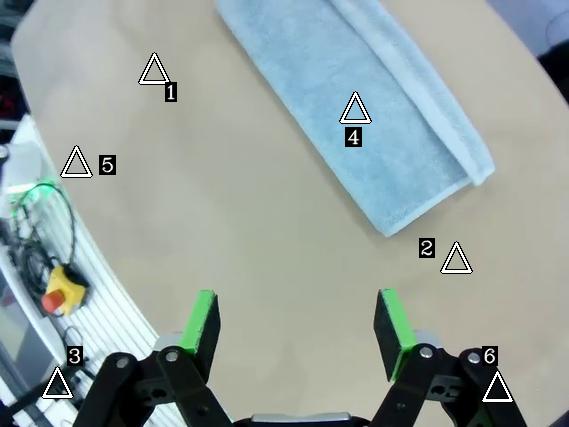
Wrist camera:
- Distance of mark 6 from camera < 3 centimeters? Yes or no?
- No.
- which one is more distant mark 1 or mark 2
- Mark 1.
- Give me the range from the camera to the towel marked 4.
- 31.7 centimeters.
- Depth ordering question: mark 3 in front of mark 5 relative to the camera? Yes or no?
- No.
